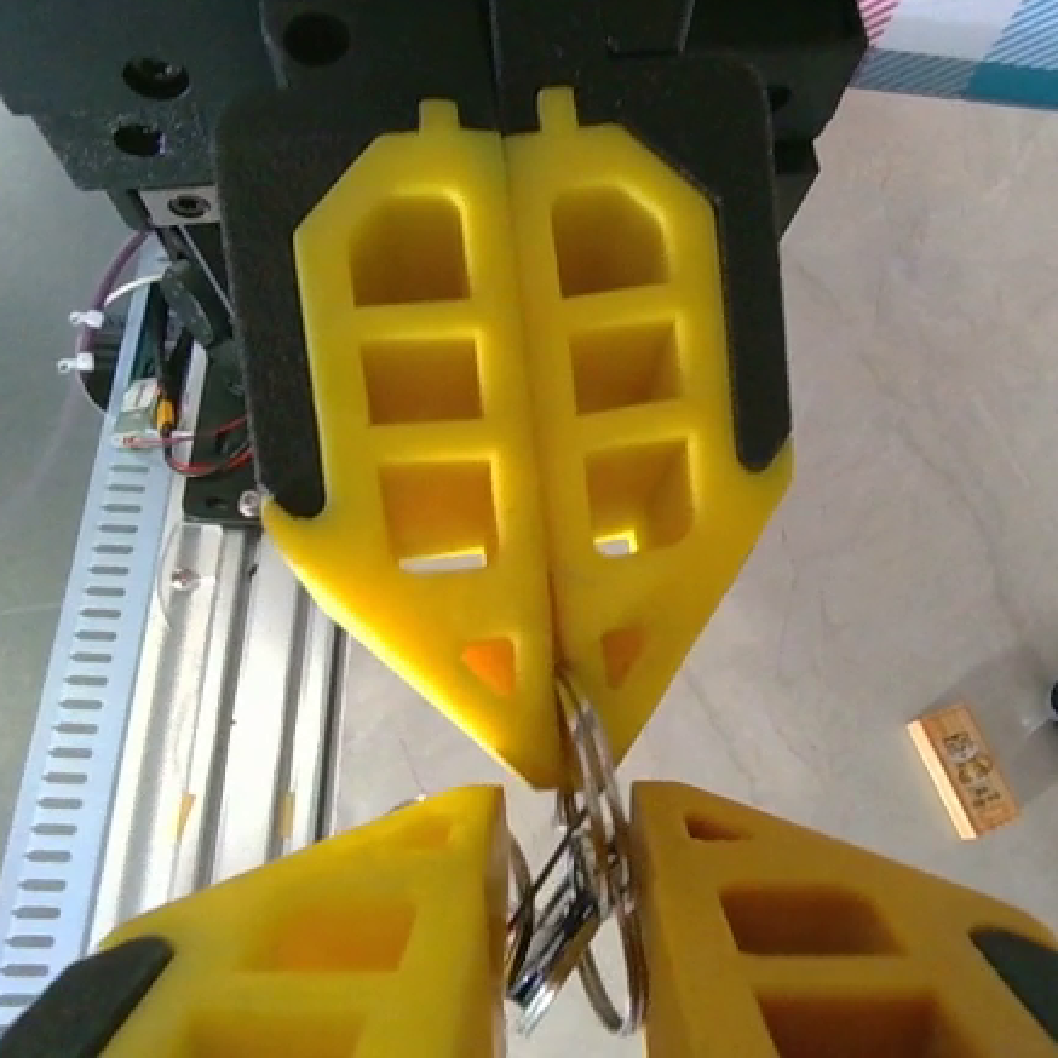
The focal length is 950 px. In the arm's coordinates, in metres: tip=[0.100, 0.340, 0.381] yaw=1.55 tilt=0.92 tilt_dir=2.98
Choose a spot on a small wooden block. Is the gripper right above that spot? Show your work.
Small wooden block: at (957, 775)
Going straight down, the gripper lands at: (568, 839)
Error right in the image ≈ 0.260 m
Error up in the image ≈ 0.060 m
Image right, in the arm's axes = (cos(yaw), sin(yaw)) = (cos(1.55), sin(1.55)) = (0.021, 1.000)
Image up, in the arm's axes = (-sin(yaw), cos(yaw)) = (-1.000, 0.021)
Move = error right × image right + error up × image up = 0.260 × (0.021, 1.000) + 0.060 × (-1.000, 0.021) = (-0.055, 0.261) m
Goal = tip + move = (0.100, 0.340) + (-0.055, 0.261) = (0.045, 0.601) m
Distance to move = √((-0.055)² + 0.261²) = 0.267 m
Lined up (within 0.02 m)? 0.267 ≥ 0.02, so no
